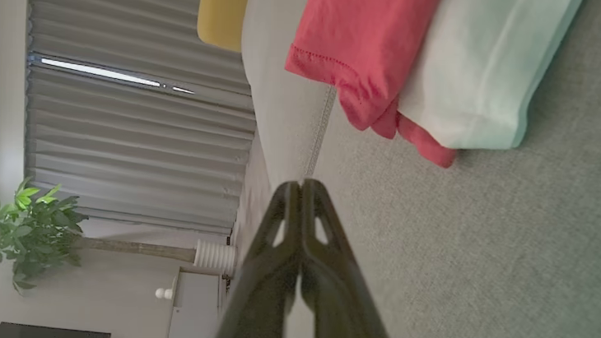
1. does the potted plant near (37, 232) sit closer to the lens than the point at (211, 65) does
(yes/no)
yes
2. does the point at (175, 176) sit closer to the lens than the point at (39, 24) does
(yes/no)
no
3. does the point at (510, 55) sit closer to the lens than the point at (72, 174) does
(yes/no)
yes
4. does the point at (333, 152) sit closer to the lens than the point at (63, 78) does
(yes/no)
yes
